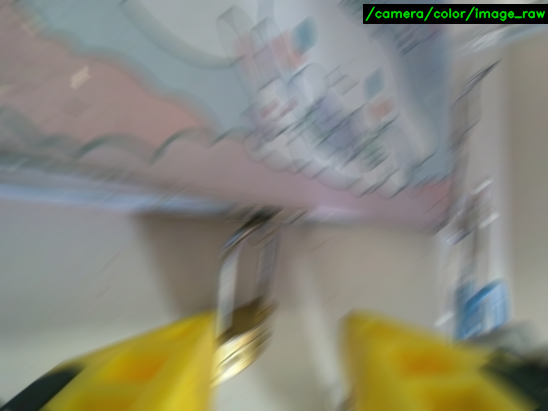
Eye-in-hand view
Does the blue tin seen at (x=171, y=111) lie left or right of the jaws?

left

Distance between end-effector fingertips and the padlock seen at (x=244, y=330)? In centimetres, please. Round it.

approximately 5 centimeters

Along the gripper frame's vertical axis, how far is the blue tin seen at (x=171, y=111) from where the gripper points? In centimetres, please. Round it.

up 6 centimeters

